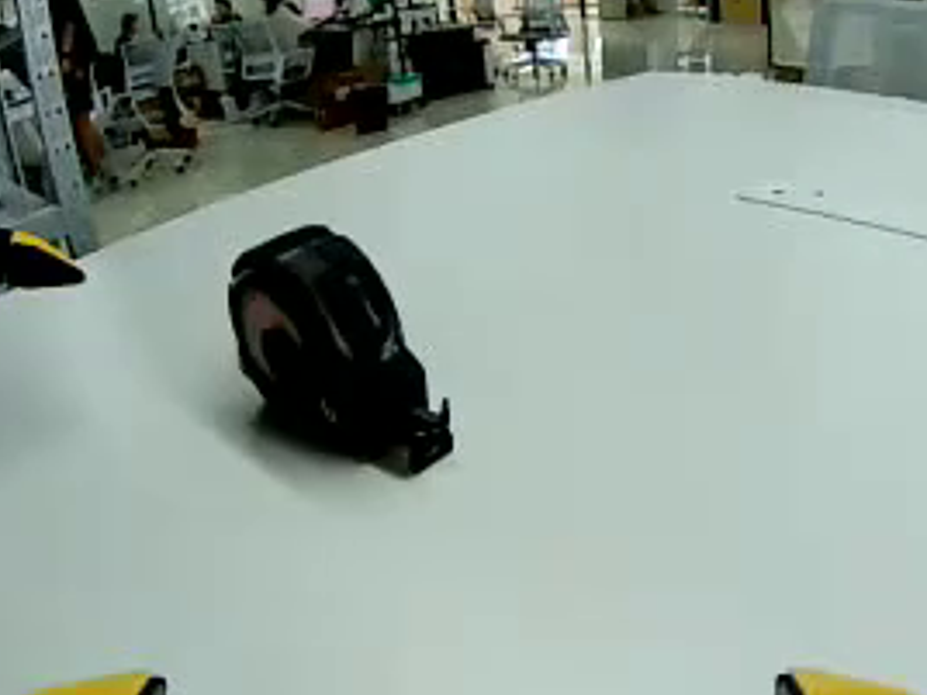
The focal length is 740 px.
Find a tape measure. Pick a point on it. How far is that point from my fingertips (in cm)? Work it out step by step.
Where the fingertips would meet: at (498, 676), depth ≈ 12.5 cm
Tape measure: at (333, 347), depth ≈ 27.7 cm
Forward = object depth − fingertip depth = 27.7 − 12.5 = 15.2 cm
Right of the fingertips ≈ -5.8 cm
Down from the fingertips ≈ -6.0 cm
Total distance = √(forward² + right² + down²) = √(15.2² + (-5.8)² + (-6.0)²) = 17.3 cm
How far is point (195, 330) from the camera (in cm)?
43.1
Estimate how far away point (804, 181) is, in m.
0.573
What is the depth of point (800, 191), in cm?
54.7
